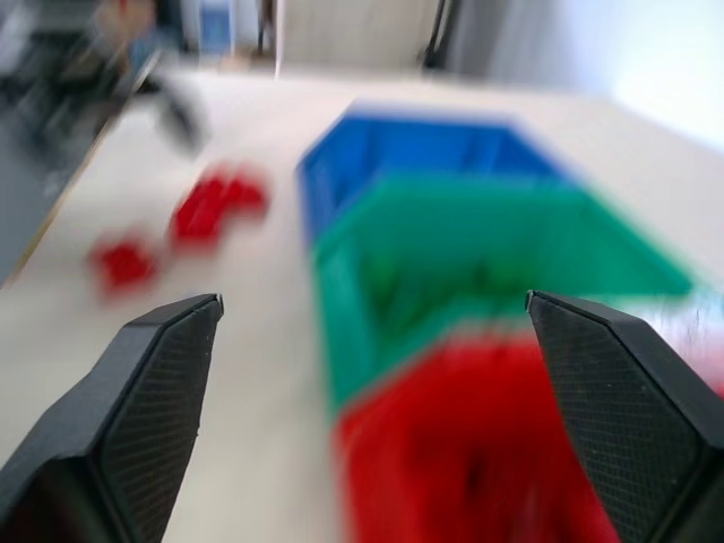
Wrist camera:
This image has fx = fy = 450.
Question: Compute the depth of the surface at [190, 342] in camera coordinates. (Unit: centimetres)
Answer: about 8.3 centimetres

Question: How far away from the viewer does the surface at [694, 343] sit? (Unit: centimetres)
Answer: about 17.2 centimetres

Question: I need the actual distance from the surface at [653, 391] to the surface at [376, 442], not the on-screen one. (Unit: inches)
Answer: about 4.6 inches

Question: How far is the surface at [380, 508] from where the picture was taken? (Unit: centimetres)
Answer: about 15.2 centimetres

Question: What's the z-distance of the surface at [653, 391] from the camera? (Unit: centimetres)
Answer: about 6.3 centimetres

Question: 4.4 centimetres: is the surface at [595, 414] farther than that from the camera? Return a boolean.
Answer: true

